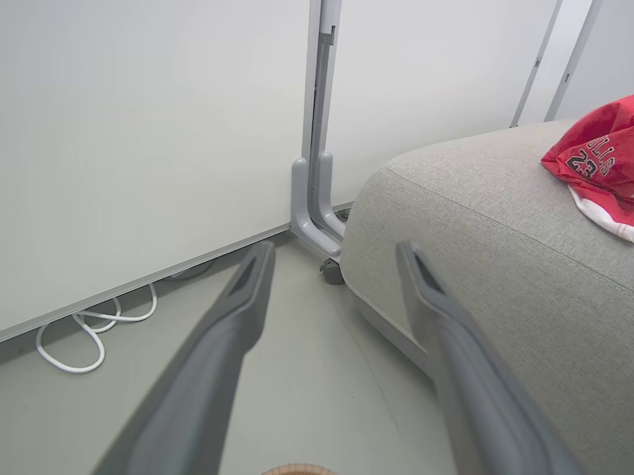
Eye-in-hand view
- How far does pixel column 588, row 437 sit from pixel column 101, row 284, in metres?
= 0.710
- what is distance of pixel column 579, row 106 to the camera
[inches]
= 43.5
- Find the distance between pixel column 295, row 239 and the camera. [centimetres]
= 87.8
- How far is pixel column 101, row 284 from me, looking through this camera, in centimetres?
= 57.6
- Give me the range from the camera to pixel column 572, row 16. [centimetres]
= 103.2
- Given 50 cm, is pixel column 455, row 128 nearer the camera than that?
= no
